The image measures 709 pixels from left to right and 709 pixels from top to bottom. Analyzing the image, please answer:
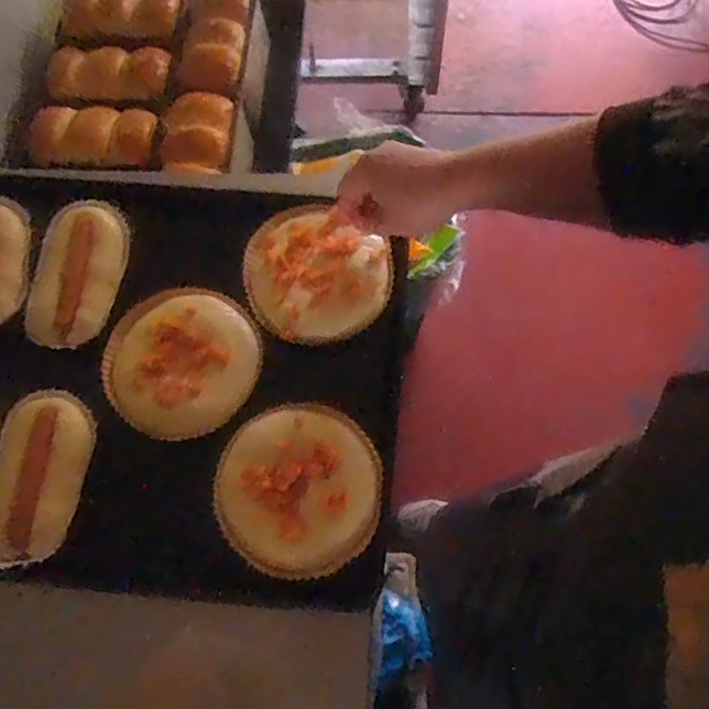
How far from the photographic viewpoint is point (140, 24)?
1.019m

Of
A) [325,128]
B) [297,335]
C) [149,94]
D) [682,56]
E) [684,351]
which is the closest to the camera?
[297,335]

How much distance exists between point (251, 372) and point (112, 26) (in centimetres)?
74.5

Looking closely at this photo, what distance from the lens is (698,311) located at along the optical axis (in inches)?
49.65

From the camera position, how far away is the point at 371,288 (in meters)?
0.624

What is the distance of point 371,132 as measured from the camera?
1.284m

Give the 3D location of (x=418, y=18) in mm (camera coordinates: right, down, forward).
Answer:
(154, -804, 1491)

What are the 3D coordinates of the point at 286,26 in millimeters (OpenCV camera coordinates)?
(-123, -594, 1131)

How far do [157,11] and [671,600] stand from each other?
3.602 ft

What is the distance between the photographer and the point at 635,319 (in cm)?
132.5

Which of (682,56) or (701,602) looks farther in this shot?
(682,56)

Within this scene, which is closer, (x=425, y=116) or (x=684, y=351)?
(x=684, y=351)

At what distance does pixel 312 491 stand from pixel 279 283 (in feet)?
0.686

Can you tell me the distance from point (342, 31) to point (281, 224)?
5.207ft

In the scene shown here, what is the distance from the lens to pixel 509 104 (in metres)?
1.821

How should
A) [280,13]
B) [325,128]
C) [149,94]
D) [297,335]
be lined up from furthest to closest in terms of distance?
1. [325,128]
2. [280,13]
3. [149,94]
4. [297,335]

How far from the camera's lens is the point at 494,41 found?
188.0cm

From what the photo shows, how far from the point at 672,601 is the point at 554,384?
1.201 metres

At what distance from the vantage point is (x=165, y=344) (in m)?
0.607

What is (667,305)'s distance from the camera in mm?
1284

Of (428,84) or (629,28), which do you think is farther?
(629,28)

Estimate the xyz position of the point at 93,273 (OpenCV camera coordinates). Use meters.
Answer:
(-0.267, -0.083, 0.637)

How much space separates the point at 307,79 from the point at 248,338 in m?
1.351
